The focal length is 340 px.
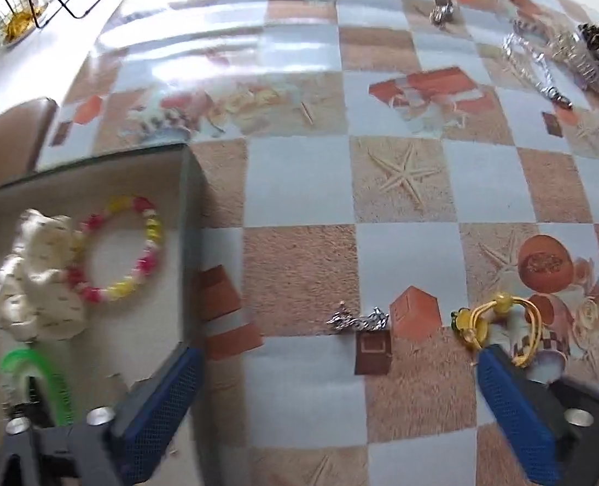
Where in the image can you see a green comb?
(60, 395)

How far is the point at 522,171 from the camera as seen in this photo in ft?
0.682

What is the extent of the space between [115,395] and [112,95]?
235mm

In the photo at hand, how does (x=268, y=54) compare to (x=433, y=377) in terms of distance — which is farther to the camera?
(x=268, y=54)

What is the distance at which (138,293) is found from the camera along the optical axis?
18.5 cm

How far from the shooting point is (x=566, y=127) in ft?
0.728

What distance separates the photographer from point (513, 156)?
0.695 ft

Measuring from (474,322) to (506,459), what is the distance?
0.097 m

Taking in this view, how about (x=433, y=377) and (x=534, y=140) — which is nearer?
(x=433, y=377)

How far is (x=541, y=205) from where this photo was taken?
0.199m

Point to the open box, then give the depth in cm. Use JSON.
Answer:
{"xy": [194, 226], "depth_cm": 18.4}

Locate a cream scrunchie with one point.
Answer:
[41, 275]

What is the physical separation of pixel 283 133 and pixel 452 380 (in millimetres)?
190

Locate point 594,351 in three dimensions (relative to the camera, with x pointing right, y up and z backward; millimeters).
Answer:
(210, -79, -164)

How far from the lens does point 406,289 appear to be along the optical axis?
0.611 ft

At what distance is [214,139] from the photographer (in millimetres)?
222

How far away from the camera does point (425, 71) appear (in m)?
0.237

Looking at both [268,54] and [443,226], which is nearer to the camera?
[443,226]

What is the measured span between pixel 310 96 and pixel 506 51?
21.4 centimetres

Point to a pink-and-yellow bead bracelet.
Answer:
(120, 251)

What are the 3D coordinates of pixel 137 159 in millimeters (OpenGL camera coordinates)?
(-101, 51, -186)
